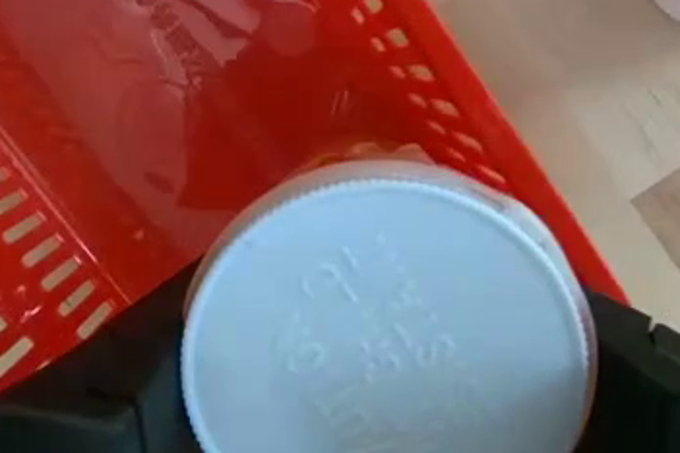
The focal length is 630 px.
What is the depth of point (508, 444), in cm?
7.0
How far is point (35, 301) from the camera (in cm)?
14.3
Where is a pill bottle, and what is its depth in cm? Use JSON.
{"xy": [386, 339], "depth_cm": 6.9}
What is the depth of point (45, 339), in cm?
14.0
